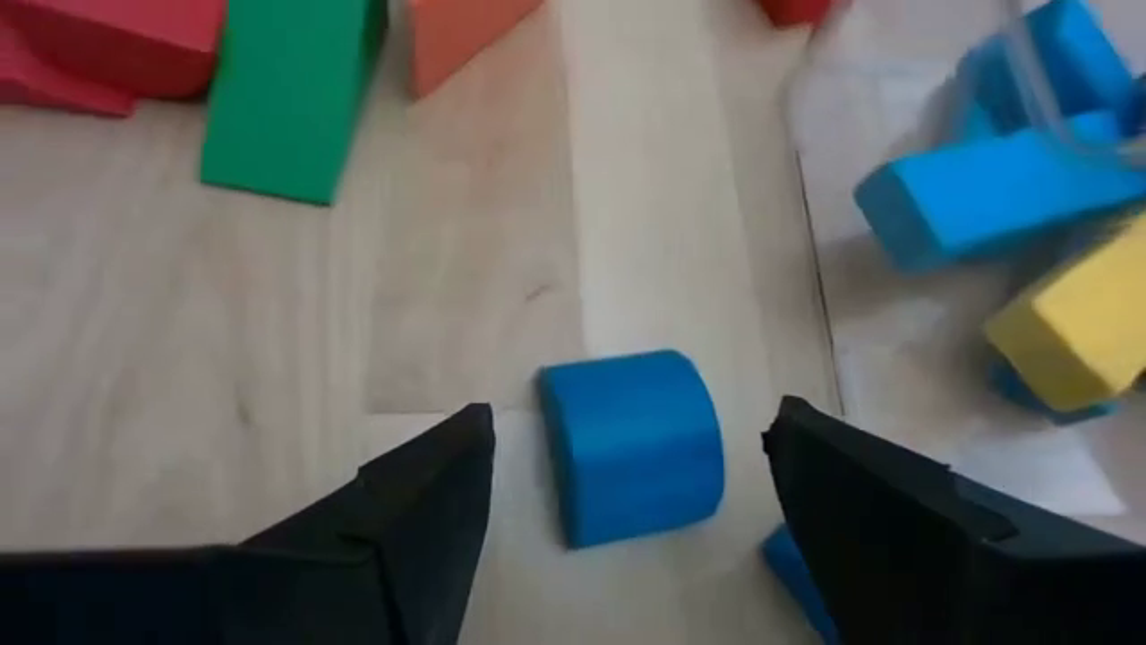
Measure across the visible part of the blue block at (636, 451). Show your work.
Physical span ≈ 3.6 cm
Opposite edges: (619, 356), (651, 533)
Span in pixels = √((651 - 619)² + (533 - 356)²) = 180 px
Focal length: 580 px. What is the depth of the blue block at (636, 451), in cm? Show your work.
Distance from the camera = focal length × physical span / span in pixels = 580 × 3.6 / 180 = 11.6 cm
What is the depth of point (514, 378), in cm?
13.1
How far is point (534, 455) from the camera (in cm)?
12.6
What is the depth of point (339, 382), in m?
0.123
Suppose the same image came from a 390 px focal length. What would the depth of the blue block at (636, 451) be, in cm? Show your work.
Distance from the camera = focal length × physical span / span in pixels = 390 × 3.6 / 180 = 7.8 cm
